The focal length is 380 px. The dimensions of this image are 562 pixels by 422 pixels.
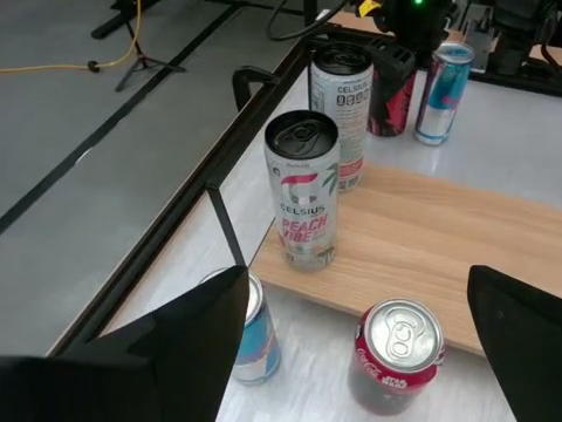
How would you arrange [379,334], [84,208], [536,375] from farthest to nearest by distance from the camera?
[84,208] → [379,334] → [536,375]

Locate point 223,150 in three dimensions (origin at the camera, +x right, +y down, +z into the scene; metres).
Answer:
(-0.080, -0.086, 0.551)

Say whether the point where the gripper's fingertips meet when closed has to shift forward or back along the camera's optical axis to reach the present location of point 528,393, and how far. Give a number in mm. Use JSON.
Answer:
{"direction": "back", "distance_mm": 34}

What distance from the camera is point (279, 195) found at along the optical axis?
11.86 inches

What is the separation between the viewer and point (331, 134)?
0.275 meters

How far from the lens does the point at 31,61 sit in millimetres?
2507

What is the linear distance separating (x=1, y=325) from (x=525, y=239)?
1587 mm

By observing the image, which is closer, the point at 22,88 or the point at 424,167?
the point at 424,167

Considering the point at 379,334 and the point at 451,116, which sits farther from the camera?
the point at 451,116

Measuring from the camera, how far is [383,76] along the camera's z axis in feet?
1.521

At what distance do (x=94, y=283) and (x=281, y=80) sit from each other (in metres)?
1.136

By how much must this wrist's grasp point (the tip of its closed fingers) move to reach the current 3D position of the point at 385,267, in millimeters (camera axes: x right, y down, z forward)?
(83, 36, 260)

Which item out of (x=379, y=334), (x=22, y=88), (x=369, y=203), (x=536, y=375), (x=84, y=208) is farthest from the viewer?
(x=22, y=88)

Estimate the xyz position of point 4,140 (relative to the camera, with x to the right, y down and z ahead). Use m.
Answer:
(-1.357, -0.349, 2.012)

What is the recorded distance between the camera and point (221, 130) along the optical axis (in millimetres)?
1959

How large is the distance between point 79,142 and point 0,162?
1.131 feet

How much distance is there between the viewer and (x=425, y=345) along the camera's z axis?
24.5 centimetres

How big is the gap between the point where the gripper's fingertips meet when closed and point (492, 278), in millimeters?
36

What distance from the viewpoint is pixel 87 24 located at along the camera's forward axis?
2.807 metres

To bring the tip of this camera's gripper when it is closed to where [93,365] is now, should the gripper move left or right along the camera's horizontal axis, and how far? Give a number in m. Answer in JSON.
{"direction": "left", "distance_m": 0.044}

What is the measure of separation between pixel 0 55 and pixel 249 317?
306.2 centimetres

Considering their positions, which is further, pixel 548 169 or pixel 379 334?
pixel 548 169

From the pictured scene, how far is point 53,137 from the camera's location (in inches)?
78.80

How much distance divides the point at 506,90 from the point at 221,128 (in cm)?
152.8

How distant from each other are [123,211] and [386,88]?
141.8 centimetres

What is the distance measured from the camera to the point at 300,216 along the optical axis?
30.6 centimetres

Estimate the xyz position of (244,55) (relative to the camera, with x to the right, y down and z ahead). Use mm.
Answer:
(-225, -981, 2438)
